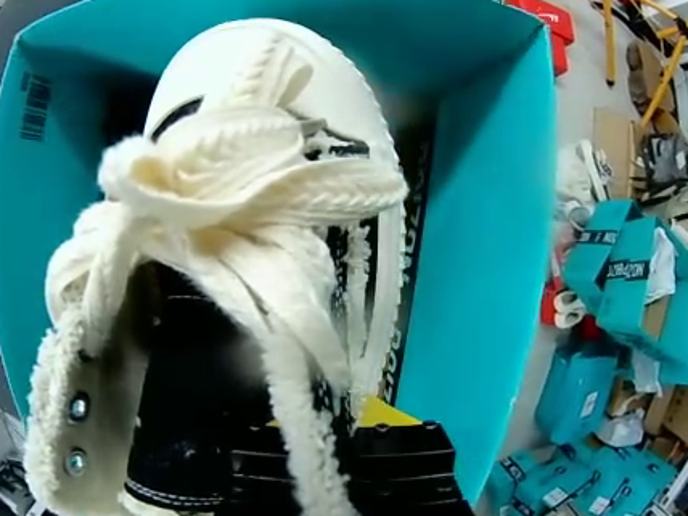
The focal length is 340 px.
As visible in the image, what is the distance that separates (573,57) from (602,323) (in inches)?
43.91

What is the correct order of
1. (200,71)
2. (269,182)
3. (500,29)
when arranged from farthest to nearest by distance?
1. (500,29)
2. (200,71)
3. (269,182)

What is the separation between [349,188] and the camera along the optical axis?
79mm

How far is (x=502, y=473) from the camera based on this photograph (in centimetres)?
120.5

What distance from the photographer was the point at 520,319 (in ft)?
0.468

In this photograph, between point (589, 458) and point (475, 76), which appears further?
point (589, 458)

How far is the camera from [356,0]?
0.125 meters

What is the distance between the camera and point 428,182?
244mm

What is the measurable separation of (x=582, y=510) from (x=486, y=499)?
20.82 inches

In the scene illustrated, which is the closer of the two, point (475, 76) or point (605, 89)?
point (475, 76)

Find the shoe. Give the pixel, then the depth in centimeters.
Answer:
(235, 259), 6.8 centimeters

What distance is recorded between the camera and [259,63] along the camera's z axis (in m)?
0.085

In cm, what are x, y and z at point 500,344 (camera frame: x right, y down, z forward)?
(7.9, 4.3, 15.3)

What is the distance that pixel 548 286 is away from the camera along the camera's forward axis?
1078 millimetres

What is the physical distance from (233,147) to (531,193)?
131 millimetres

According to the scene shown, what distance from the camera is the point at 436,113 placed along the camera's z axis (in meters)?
0.236

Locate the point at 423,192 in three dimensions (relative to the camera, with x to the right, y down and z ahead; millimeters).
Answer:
(60, -51, 250)

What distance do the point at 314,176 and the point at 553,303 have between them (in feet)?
4.144
